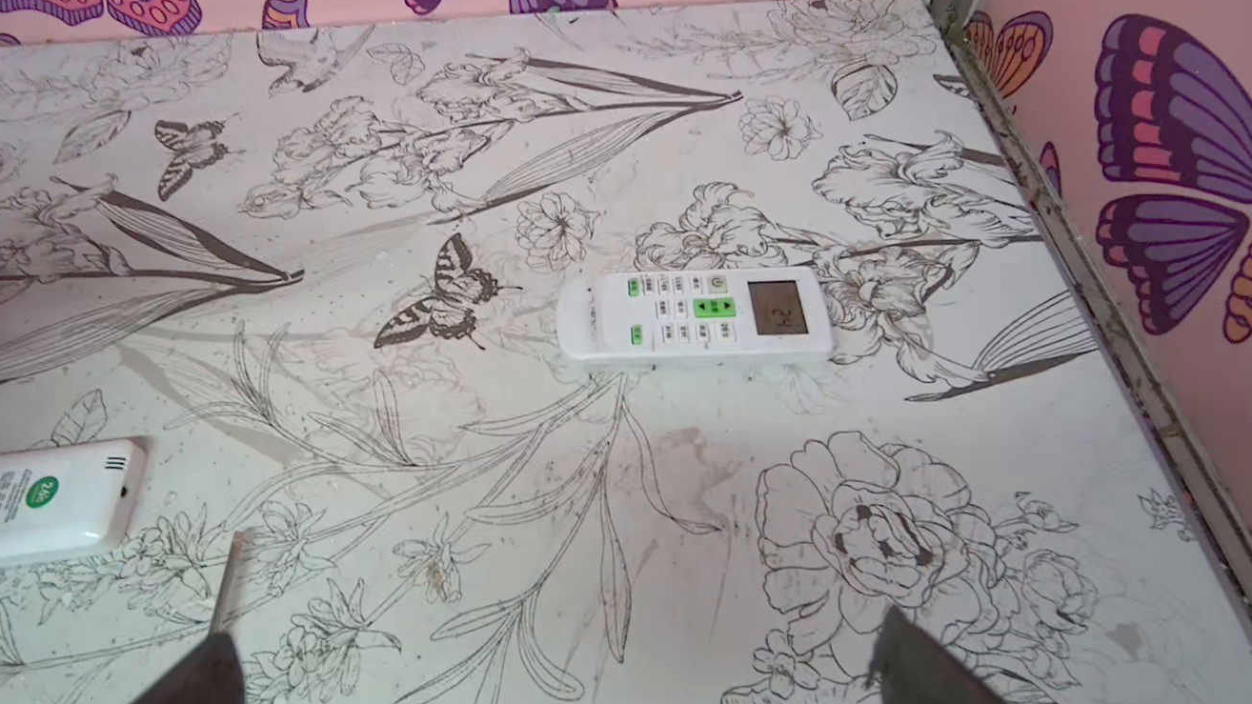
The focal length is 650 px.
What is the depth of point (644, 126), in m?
0.474
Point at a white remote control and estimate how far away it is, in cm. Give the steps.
Position in the image: (703, 313)
Endpoints: (557, 320), (827, 314)
Apparent size = √((827 − 557)² + (320 − 314)²) = 270 px
Actual size ≈ 14.7 cm
Depth = focal length × actual size ÷ apparent size = 650 × 14.7 ÷ 270 = 35.4 cm
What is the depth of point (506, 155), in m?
0.468
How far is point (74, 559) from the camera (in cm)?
32.4
